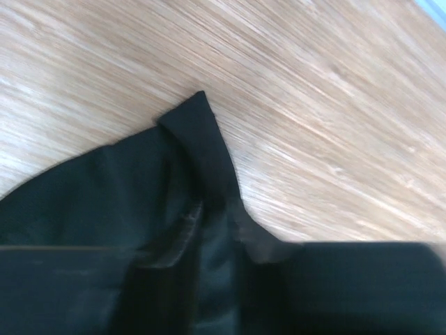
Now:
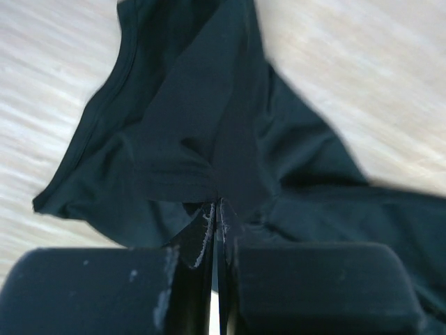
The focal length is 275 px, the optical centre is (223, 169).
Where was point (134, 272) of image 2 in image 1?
on the gripper
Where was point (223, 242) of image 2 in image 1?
on the gripper
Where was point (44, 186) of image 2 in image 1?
out of view
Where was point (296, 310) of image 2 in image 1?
on the gripper
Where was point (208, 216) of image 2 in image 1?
on the gripper
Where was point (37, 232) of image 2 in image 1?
out of view
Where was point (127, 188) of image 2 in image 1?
out of view
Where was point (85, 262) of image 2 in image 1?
on the gripper
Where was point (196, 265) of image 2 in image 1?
on the gripper
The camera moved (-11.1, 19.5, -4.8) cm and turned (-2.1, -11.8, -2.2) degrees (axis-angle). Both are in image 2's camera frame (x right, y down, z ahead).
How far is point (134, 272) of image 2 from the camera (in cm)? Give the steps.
In image 1: it moves with the camera, so can't triangulate
Depth by eye ≈ 3.2 cm
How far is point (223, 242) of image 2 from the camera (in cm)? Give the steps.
In image 1: it moves with the camera, so can't triangulate
Depth by eye ≈ 8.6 cm
